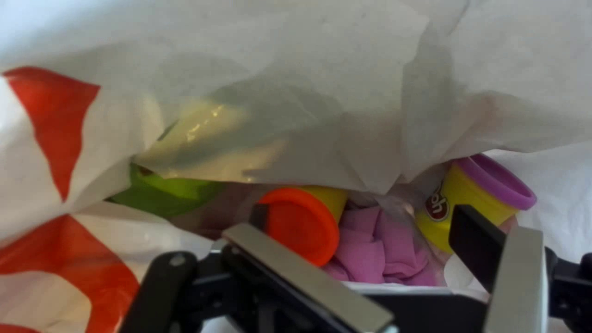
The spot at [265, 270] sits 0.09 meters from the camera.
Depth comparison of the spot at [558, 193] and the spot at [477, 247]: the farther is the spot at [558, 193].
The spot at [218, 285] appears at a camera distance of 0.11 meters.
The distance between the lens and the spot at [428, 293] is 0.10 meters.
